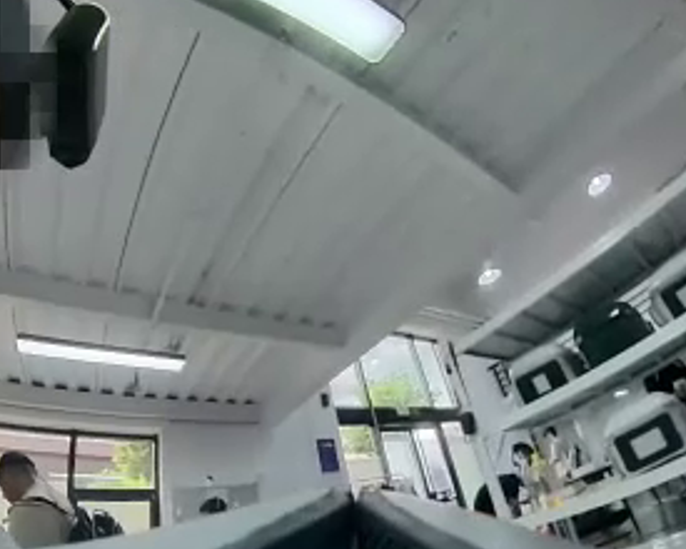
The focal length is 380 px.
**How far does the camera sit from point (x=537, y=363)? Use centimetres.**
~161.8 cm

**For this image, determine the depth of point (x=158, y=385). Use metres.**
~3.788 m

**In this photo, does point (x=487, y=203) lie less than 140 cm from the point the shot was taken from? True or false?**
false

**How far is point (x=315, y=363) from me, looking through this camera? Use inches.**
~150.3 in

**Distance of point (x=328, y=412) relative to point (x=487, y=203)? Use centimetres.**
~400.8 cm

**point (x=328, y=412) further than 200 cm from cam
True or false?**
true

